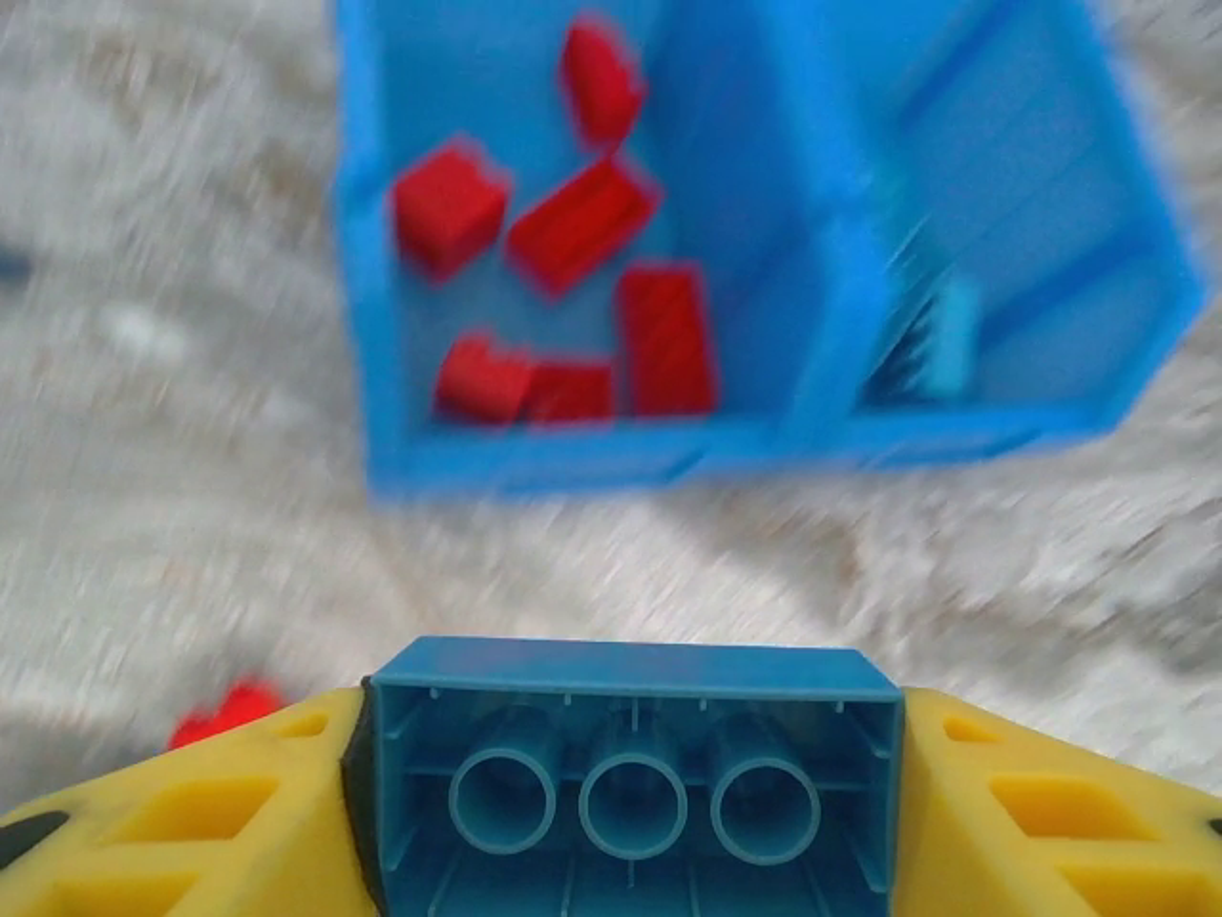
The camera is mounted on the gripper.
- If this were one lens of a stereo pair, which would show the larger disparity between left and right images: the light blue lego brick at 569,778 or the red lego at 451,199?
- The light blue lego brick
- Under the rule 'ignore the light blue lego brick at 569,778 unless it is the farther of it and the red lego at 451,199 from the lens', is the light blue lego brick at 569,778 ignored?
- Yes
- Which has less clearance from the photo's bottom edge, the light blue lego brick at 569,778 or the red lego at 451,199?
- The light blue lego brick
